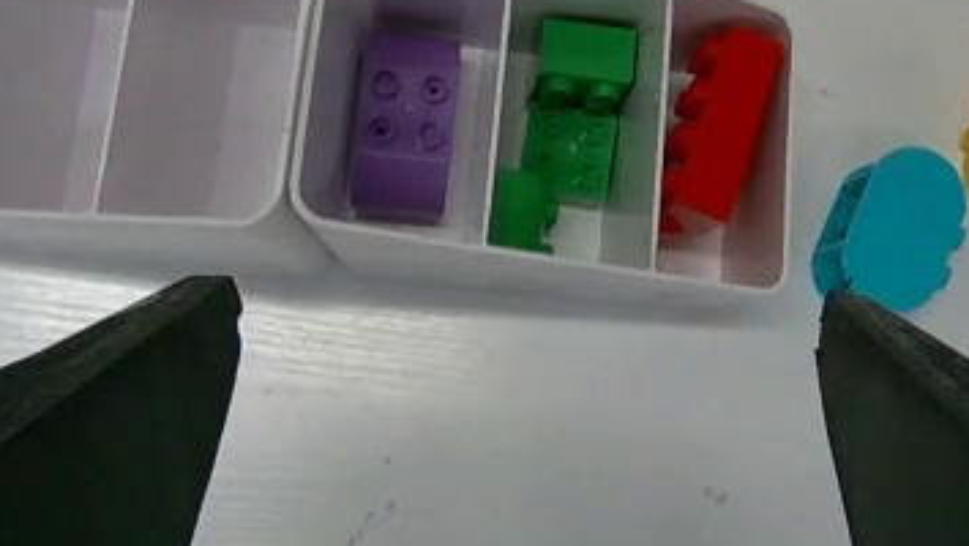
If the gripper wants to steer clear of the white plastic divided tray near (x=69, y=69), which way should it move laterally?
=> right
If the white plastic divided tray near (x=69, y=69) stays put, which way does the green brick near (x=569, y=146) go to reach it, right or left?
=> left
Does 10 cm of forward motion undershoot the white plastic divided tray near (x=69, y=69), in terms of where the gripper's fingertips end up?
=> yep
